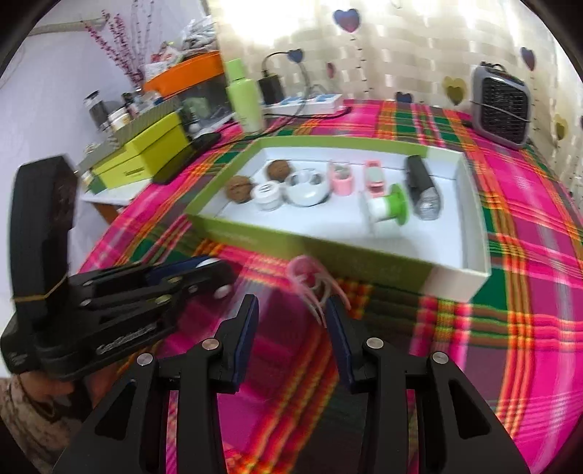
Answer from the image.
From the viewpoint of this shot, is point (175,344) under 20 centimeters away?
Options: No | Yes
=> Yes
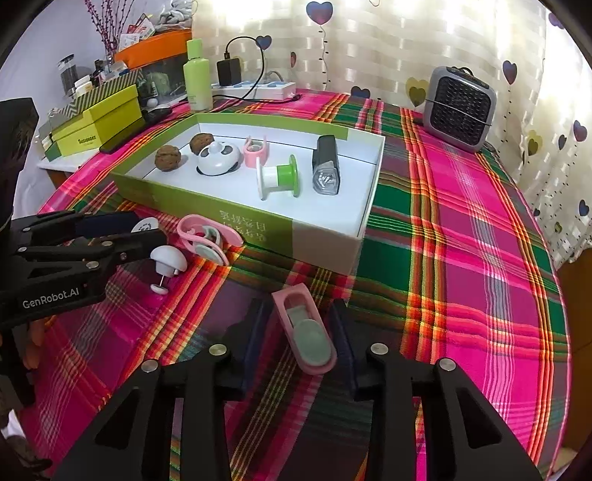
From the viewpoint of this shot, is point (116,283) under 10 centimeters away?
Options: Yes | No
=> No
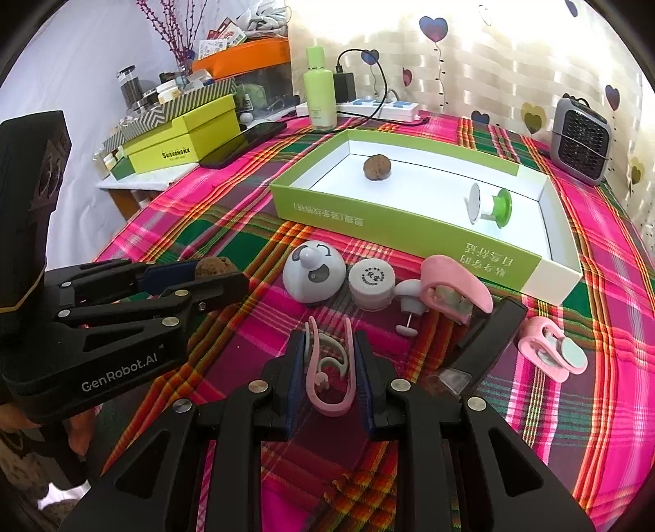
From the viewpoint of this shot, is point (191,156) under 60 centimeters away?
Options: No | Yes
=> Yes
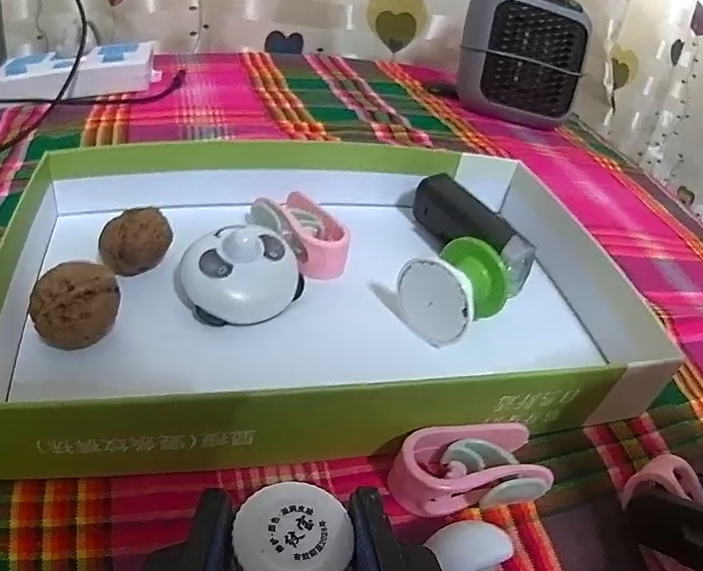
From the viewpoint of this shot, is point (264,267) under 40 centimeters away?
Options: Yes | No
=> Yes
